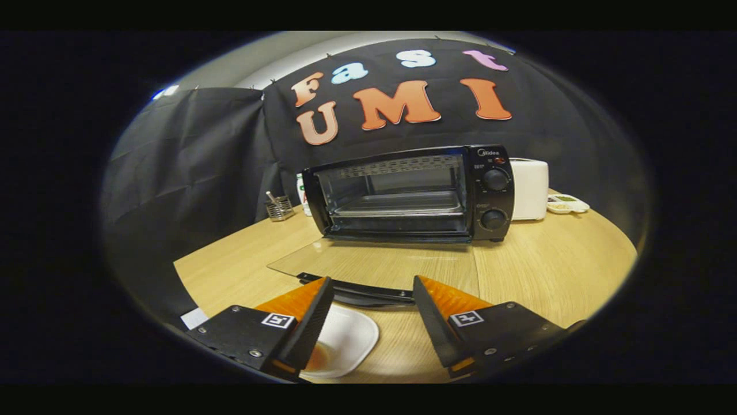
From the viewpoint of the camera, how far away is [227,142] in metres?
0.771

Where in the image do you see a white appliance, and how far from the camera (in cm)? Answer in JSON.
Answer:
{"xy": [530, 187], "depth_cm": 25.8}

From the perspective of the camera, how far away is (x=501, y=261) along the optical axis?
205mm

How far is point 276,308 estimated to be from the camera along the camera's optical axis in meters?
0.085

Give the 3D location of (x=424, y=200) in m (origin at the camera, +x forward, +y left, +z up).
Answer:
(0.344, -0.095, 0.022)

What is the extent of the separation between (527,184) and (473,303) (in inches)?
12.39

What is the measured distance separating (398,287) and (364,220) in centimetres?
16.4

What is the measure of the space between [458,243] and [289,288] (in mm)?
271

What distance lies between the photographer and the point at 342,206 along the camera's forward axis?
40.2cm

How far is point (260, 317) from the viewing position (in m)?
0.065

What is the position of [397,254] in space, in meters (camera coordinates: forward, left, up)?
(0.293, -0.039, -0.081)

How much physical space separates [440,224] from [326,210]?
22.1cm

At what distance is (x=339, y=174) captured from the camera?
1.112 ft

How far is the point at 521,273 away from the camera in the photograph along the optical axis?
16.7 centimetres

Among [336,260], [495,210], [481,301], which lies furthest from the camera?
[336,260]

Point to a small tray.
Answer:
(568, 203)

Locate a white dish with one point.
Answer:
(345, 340)

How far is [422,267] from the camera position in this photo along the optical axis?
24.8cm

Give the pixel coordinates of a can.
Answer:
(300, 193)

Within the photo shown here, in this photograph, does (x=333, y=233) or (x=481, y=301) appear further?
(x=333, y=233)

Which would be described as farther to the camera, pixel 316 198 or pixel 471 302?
pixel 316 198
